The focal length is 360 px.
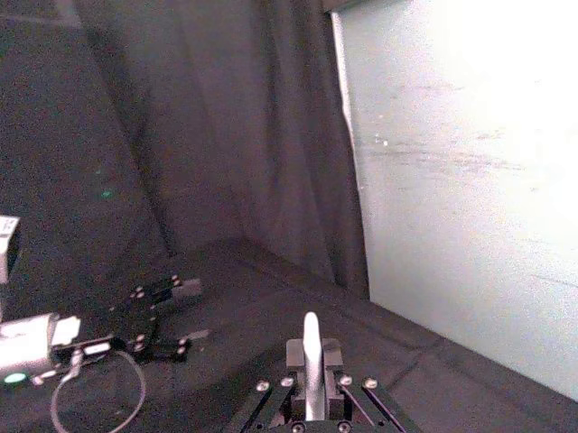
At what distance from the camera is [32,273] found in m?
0.70

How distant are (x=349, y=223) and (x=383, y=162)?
0.19 meters

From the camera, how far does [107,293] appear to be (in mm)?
721

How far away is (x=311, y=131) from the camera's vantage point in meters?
0.84

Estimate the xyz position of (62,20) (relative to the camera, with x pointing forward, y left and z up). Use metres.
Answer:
(0.622, 0.399, 0.348)

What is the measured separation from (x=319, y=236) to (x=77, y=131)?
59.8 cm

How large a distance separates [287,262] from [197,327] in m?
0.20

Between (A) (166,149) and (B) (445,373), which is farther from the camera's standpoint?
(A) (166,149)

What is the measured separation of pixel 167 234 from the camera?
2.648ft

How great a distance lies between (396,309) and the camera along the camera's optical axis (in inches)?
37.91

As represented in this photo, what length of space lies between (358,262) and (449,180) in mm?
362

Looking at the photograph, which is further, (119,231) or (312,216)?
(312,216)

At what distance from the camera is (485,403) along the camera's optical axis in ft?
1.23

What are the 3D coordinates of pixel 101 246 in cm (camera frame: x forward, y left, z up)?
(74.6, 39.5, -6.3)

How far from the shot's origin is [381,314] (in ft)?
1.69

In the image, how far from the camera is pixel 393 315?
508 millimetres

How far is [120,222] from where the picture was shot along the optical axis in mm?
752

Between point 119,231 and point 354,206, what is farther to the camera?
point 354,206

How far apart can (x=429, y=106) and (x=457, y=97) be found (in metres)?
0.06

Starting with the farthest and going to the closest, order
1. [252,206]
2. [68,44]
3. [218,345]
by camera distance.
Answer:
[252,206]
[68,44]
[218,345]

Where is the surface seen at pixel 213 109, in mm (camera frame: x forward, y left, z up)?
(772, 163, 234)

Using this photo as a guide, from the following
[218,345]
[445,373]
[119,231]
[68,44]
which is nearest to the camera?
[445,373]

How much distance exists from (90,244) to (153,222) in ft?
0.44
